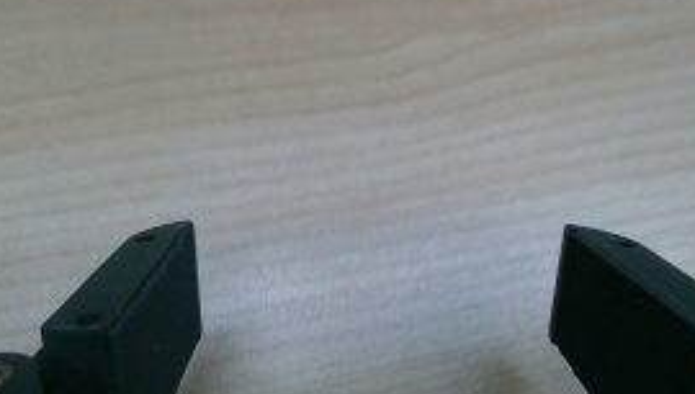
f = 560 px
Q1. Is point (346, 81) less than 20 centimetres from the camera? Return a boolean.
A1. True

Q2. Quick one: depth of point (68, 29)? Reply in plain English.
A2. I'd estimate 15.5 centimetres.

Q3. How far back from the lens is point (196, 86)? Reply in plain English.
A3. About 14.7 centimetres.

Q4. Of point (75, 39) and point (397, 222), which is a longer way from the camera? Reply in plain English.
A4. My answer is point (75, 39).

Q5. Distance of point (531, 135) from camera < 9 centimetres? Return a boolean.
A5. False

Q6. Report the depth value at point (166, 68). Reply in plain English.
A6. 15.0 centimetres, roughly.

